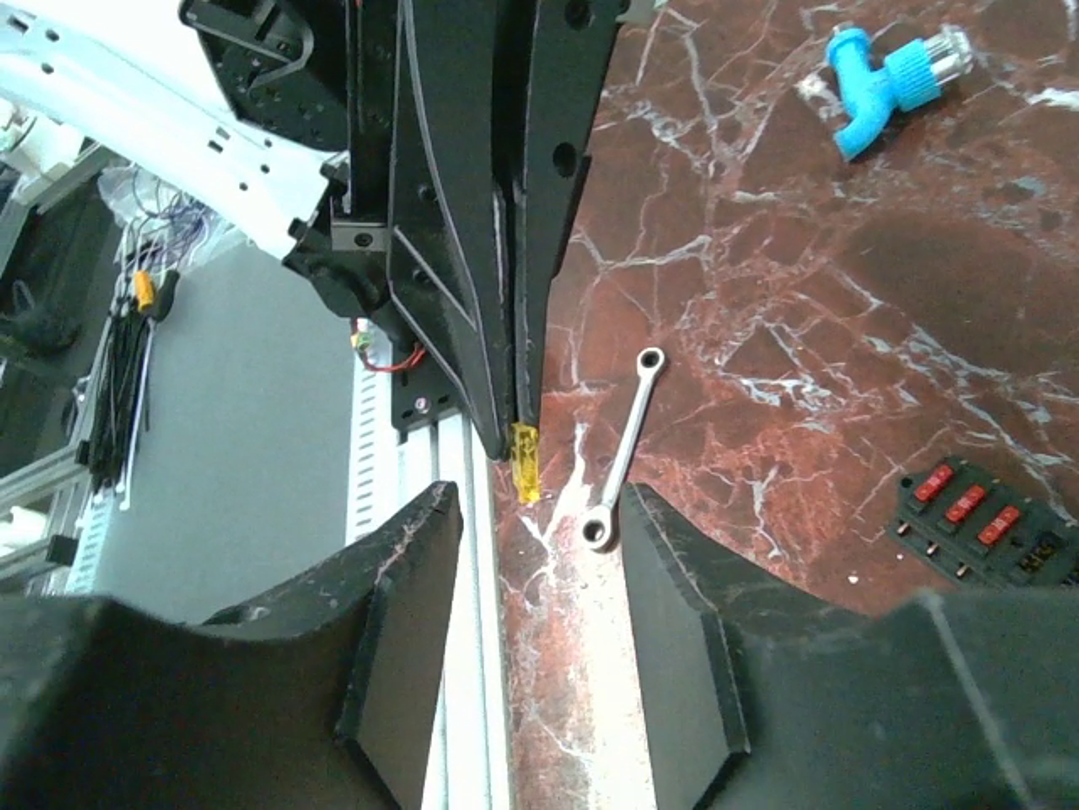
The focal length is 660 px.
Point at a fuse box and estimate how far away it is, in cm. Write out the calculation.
Location: (985, 515)
Endpoints: (961, 579), (1012, 488)
Size in the image = sqrt((1012 - 961)^2 + (579 - 488)^2) = 104 px
Real size: about 4.7 cm
Distance = focal length * real size / size in the image = 660 * 4.7 / 104 = 29.8 cm
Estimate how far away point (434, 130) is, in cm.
16.1
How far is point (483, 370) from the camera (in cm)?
18.3
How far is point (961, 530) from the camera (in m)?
0.290
